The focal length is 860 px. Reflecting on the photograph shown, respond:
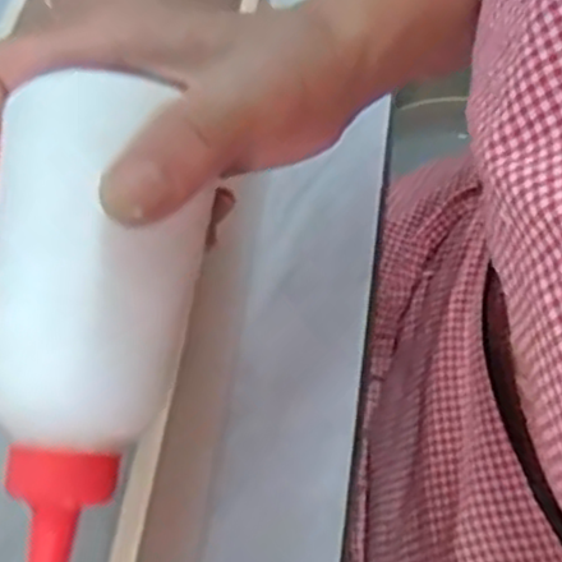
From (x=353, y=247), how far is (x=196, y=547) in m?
0.16

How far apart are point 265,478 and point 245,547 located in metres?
0.03

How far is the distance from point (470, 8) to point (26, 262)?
0.18m

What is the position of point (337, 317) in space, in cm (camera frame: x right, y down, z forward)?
(2.7, 1.6, 41.3)

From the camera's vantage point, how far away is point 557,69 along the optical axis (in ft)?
0.82

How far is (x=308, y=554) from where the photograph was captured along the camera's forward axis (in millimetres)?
366

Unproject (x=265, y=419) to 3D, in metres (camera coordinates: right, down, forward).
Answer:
(-0.006, 0.060, 0.389)

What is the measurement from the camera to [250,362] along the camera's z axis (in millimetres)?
407

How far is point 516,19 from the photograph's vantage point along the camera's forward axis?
26.0cm

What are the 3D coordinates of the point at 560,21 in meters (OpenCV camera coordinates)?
(0.084, -0.078, 0.248)

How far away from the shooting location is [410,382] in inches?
17.16

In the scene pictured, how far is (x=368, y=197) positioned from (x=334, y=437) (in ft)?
0.43

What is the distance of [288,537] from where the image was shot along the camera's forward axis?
0.37 meters

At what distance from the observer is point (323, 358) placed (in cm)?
40.0

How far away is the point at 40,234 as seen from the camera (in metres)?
0.24

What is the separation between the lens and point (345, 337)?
1.329ft
